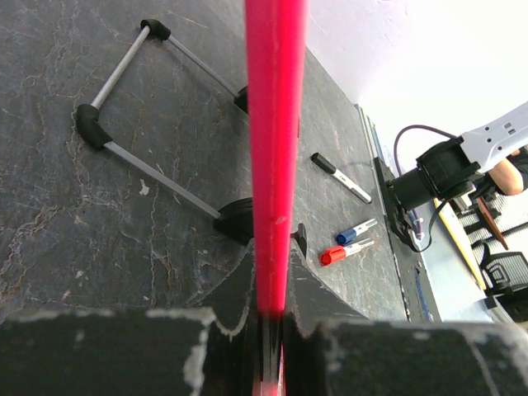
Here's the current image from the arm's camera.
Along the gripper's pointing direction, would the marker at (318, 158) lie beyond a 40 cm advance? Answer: no
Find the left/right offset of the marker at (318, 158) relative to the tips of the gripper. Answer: 5.4 cm right
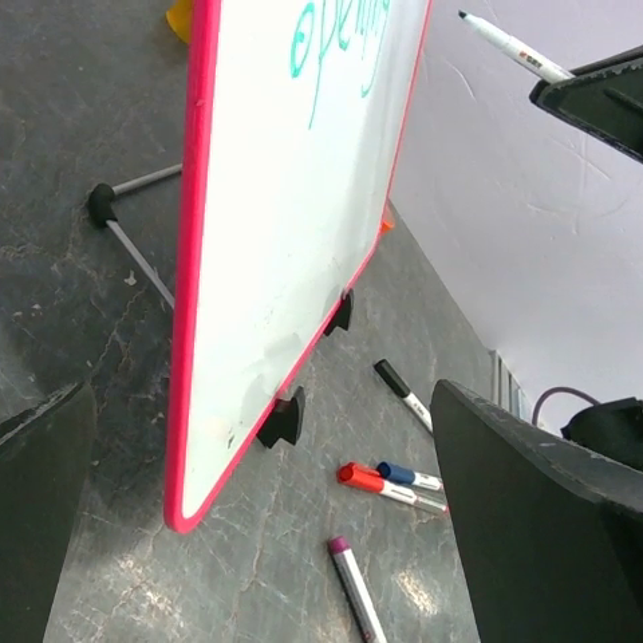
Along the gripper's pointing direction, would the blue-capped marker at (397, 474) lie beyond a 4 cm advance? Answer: yes
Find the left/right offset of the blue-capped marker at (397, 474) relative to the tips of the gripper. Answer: 9.3 cm right
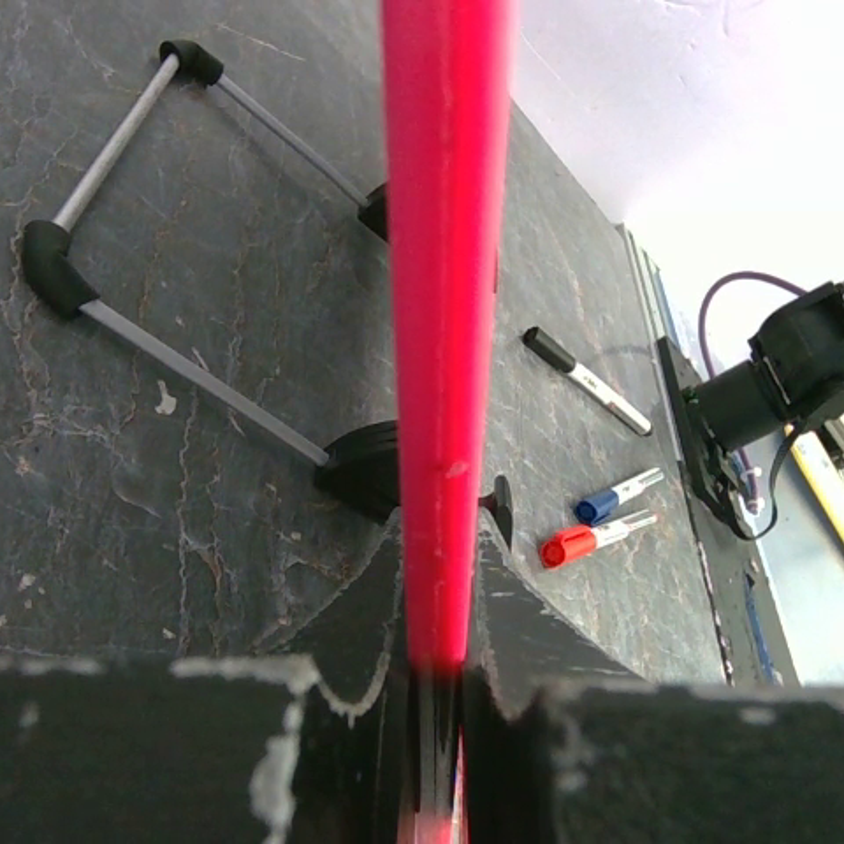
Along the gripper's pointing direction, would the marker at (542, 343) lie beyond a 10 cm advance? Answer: yes
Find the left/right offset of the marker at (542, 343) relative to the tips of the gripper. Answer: 5.7 cm right
